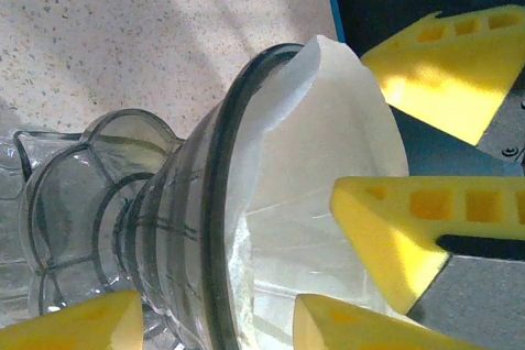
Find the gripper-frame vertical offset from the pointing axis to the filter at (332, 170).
Up 4 mm.

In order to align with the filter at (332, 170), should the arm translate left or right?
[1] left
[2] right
2

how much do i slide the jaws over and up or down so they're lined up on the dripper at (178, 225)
Left 8 mm and up 19 mm.

